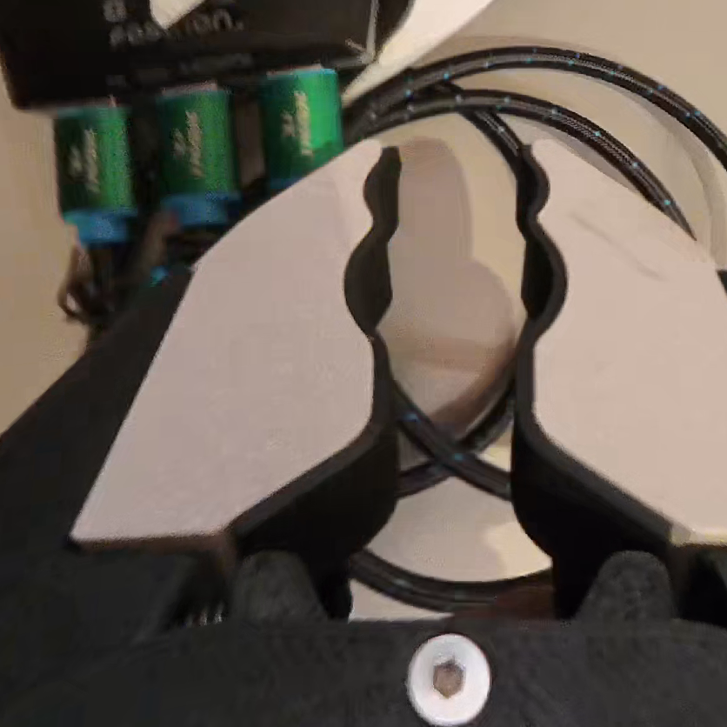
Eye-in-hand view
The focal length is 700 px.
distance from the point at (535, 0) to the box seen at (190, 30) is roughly 10.9 cm
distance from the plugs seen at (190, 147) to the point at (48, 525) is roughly 11.0 cm
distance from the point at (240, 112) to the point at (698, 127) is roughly 13.6 cm
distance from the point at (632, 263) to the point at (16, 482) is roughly 7.4 cm
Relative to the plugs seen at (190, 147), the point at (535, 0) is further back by 3.3 cm.
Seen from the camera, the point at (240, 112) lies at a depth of 18.3 cm.
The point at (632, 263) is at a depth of 9.1 cm.
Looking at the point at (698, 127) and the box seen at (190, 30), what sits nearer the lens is the box seen at (190, 30).
